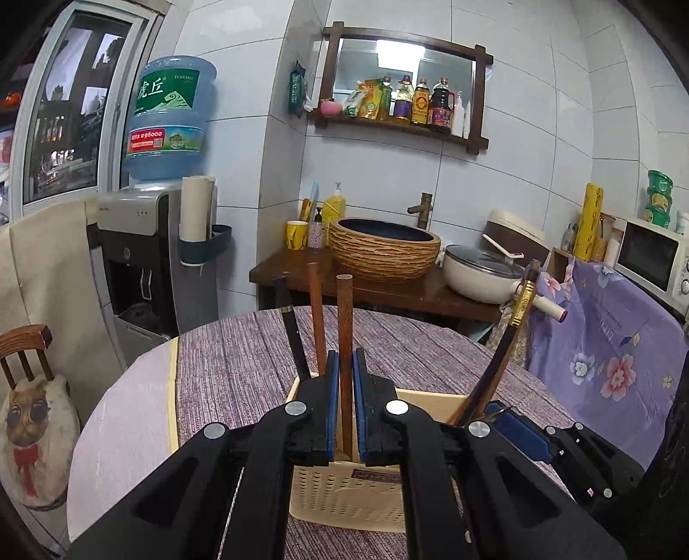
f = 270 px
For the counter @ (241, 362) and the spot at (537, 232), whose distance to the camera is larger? the spot at (537, 232)
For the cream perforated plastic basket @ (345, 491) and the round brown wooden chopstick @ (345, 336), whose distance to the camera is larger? the cream perforated plastic basket
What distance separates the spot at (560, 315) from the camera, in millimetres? roughly 539 millimetres
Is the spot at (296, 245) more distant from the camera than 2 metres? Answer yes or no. no
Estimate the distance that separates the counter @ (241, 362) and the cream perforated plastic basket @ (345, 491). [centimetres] roughly 31 centimetres
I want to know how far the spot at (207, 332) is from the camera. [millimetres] roughly 443 millimetres
